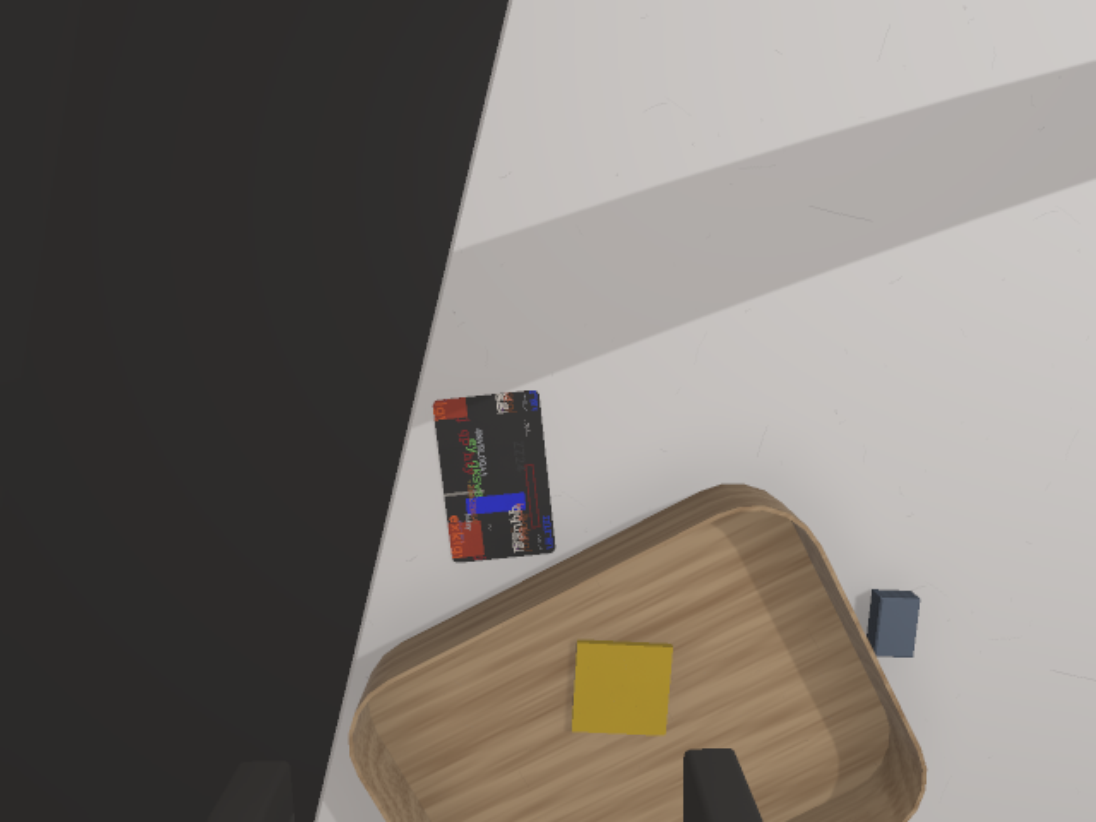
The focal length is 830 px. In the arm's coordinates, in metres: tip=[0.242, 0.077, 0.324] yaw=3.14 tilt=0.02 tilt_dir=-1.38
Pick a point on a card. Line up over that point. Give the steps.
Card: pixel (494, 476)
Going straight down, the gripper lands at: (520, 460)
Error right in the picture ≈ -0.013 m
Error up in the picture ≈ -0.008 m
Picture right, in the arm's axes = (cos(yaw), sin(yaw)) = (cos(3.14), sin(3.14)) = (-1.000, 0.002)
Picture up, in the arm's axes = (-sin(yaw), cos(yaw)) = (-0.002, -1.000)
Move = error right · picture right + error up · picture up = -0.013 · (-1.000, 0.002) + (-0.008) · (-0.002, -1.000) = (0.013, 0.008) m
Target = tip + move = (0.242, 0.077) + (0.013, 0.008) = (0.255, 0.085) m
Distance to move = √(0.013² + 0.008²) = 0.015 m
Already lined up (within 0.02 m)? 0.015 < 0.02, so yes
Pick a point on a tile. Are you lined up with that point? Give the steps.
Tile: pixel (622, 687)
Going straight down, the gripper lands at: (520, 460)
Error right in the picture ≈ 0.051 m
Error up in the picture ≈ -0.122 m
Picture right, in the arm's axes = (cos(yaw), sin(yaw)) = (cos(3.14), sin(3.14)) = (-1.000, 0.002)
Picture up, in the arm's axes = (-sin(yaw), cos(yaw)) = (-0.002, -1.000)
Move = error right · picture right + error up · picture up = 0.051 · (-1.000, 0.002) + (-0.122) · (-0.002, -1.000) = (-0.051, 0.122) m
Target = tip + move = (0.242, 0.077) + (-0.051, 0.122) = (0.191, 0.199) m
Distance to move = √((-0.051)² + 0.122²) = 0.132 m
Lined up (within 0.02 m)? 0.132 ≥ 0.02, so no
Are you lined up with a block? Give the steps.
Block: pixel (893, 622)
Going straight down, the gripper lands at: (520, 460)
Error right in the picture ≈ 0.190 m
Error up in the picture ≈ -0.087 m
Picture right, in the arm's axes = (cos(yaw), sin(yaw)) = (cos(3.14), sin(3.14)) = (-1.000, 0.002)
Picture up, in the arm's axes = (-sin(yaw), cos(yaw)) = (-0.002, -1.000)
Move = error right · picture right + error up · picture up = 0.190 · (-1.000, 0.002) + (-0.087) · (-0.002, -1.000) = (-0.190, 0.087) m
Target = tip + move = (0.242, 0.077) + (-0.190, 0.087) = (0.052, 0.164) m
Distance to move = √((-0.190)² + 0.087²) = 0.209 m
Lined up (within 0.02 m)? 0.209 ≥ 0.02, so no
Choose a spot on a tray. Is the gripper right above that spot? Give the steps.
Tray: pixel (730, 684)
Going straight down, the gripper lands at: (520, 460)
Error right in the picture ≈ 0.109 m
Error up in the picture ≈ -0.124 m
Picture right, in the arm's axes = (cos(yaw), sin(yaw)) = (cos(3.14), sin(3.14)) = (-1.000, 0.002)
Picture up, in the arm's axes = (-sin(yaw), cos(yaw)) = (-0.002, -1.000)
Move = error right · picture right + error up · picture up = 0.109 · (-1.000, 0.002) + (-0.124) · (-0.002, -1.000) = (-0.109, 0.124) m
Target = tip + move = (0.242, 0.077) + (-0.109, 0.124) = (0.133, 0.201) m
Distance to move = √((-0.109)² + 0.124²) = 0.165 m
Lined up (within 0.02 m)? 0.165 ≥ 0.02, so no
